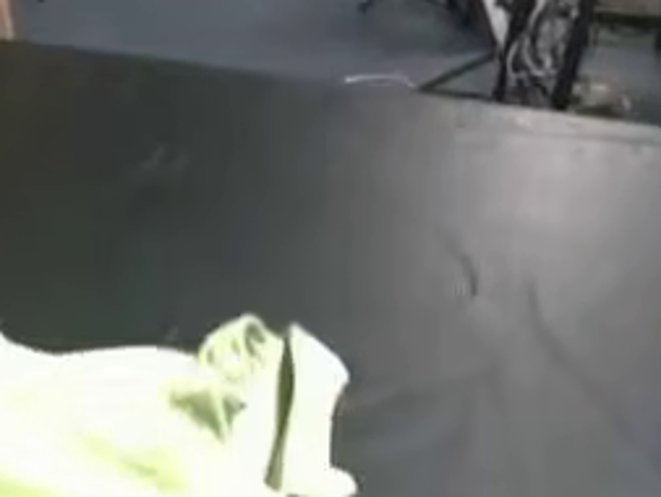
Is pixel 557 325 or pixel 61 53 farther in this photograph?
pixel 61 53

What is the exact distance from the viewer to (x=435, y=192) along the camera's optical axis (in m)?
0.493

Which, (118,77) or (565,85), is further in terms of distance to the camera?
(565,85)

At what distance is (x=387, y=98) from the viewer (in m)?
0.597

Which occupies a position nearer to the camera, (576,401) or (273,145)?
(576,401)

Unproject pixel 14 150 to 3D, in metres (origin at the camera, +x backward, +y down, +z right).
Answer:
(-0.497, -0.058, -0.187)

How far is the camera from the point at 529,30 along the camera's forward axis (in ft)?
7.487

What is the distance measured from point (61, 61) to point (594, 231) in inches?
14.98

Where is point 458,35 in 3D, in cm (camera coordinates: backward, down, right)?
(-318.4, -74.5, 44.1)

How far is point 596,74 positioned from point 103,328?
9.232 ft

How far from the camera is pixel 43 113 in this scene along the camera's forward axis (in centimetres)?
54.0

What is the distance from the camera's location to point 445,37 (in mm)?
3148

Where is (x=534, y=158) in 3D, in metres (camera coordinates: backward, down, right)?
(-0.537, -0.053, 0.120)

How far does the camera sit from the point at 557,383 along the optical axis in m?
0.364

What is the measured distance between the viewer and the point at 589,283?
1.408ft

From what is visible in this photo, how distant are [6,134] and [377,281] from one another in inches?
9.98

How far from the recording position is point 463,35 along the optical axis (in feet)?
10.458

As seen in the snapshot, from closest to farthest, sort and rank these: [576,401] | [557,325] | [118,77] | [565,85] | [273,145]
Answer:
1. [576,401]
2. [557,325]
3. [273,145]
4. [118,77]
5. [565,85]

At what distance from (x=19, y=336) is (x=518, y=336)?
0.718 ft

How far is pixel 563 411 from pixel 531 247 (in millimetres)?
122

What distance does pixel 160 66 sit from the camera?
2.019 feet

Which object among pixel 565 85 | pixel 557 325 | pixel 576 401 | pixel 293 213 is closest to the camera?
pixel 576 401

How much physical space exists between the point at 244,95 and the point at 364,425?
313mm
